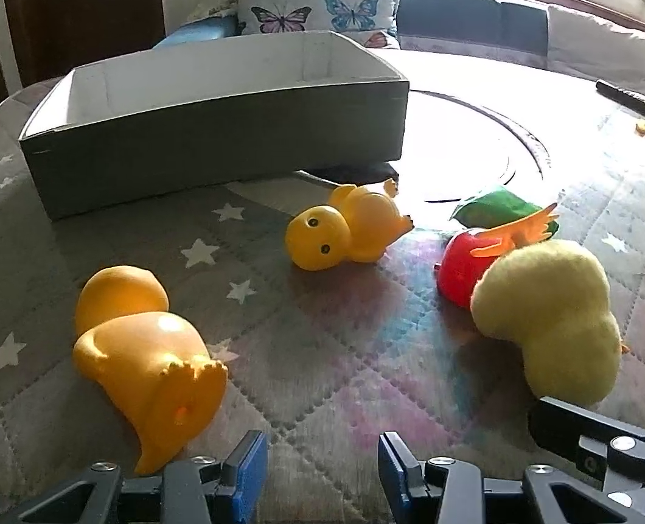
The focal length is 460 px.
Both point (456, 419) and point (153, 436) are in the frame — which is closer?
point (153, 436)

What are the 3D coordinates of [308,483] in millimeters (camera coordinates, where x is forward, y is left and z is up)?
(156, 5, -83)

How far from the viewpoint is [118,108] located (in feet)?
1.376

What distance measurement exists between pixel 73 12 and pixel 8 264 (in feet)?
7.765

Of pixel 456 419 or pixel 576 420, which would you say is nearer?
pixel 576 420

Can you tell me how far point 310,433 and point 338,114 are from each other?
22.0cm

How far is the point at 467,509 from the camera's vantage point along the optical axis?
0.073m

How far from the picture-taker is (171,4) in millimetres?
1758

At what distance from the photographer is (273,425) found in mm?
177

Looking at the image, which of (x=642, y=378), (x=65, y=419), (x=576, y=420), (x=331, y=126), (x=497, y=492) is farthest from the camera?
(x=331, y=126)

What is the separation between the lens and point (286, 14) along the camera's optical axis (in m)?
1.510

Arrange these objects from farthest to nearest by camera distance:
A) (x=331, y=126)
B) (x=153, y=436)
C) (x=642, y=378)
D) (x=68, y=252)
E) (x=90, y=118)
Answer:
(x=90, y=118) → (x=331, y=126) → (x=68, y=252) → (x=642, y=378) → (x=153, y=436)

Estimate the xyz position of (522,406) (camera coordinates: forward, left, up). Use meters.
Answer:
(0.183, -0.091, -0.063)

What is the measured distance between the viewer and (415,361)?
0.663 feet

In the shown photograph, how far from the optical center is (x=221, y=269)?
0.249 metres

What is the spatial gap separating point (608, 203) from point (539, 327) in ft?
0.765

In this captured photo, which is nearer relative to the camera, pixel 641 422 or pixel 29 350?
pixel 641 422

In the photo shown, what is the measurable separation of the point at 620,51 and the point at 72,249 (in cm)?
226.5

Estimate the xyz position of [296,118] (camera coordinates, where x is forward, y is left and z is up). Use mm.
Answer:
(300, 18, 99)

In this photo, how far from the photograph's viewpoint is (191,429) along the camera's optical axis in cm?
15.5

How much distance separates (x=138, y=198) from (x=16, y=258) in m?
0.098

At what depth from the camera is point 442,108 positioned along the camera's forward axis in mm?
469

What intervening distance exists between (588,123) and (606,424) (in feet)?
1.659
